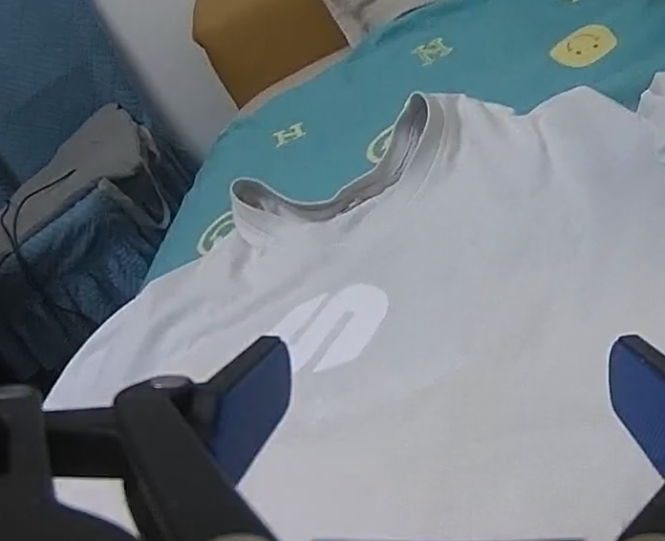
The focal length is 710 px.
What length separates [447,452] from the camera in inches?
13.30

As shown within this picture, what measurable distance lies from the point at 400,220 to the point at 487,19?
41.0 centimetres

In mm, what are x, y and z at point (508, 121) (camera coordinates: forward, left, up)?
(541, -139, 117)

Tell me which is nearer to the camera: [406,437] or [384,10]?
[406,437]

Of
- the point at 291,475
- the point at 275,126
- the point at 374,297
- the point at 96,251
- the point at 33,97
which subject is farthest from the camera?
the point at 33,97

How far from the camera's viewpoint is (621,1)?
67.9cm

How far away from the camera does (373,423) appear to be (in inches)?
15.06

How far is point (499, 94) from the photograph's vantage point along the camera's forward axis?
65.5 cm

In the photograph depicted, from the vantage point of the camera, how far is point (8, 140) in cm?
140.6

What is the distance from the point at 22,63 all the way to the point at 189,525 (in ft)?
4.80

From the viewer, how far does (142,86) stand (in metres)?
1.37

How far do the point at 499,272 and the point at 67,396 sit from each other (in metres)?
0.40

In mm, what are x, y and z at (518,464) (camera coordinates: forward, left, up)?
(310, -82, -90)

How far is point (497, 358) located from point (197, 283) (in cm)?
31.0

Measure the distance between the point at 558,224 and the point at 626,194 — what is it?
4.8 centimetres

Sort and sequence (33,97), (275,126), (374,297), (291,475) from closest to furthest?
(291,475), (374,297), (275,126), (33,97)

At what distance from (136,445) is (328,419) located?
1.094 ft

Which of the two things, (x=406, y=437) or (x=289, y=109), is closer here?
(x=406, y=437)

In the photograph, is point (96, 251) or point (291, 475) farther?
point (96, 251)

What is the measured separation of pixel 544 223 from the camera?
1.430 feet

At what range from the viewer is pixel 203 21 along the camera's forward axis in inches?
45.25

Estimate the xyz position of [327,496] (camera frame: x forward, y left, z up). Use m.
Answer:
(0.360, 0.006, -0.118)

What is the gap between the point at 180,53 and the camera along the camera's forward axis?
1312 millimetres
